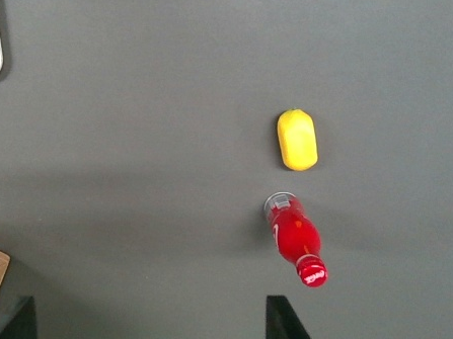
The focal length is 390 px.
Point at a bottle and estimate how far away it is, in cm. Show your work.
Position in the image: (298, 240)
Endpoints: (278, 249), (317, 229)
Span in the image = sqrt((317 - 278)^2 + (249 - 229)^2) = 44 px
Physical span ≈ 5.1 cm
Depth = focal length * physical span / span in the image = 390 * 5.1 / 44 = 45.2 cm
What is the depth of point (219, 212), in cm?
57.5
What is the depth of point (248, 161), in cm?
55.1
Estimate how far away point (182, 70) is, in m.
0.524
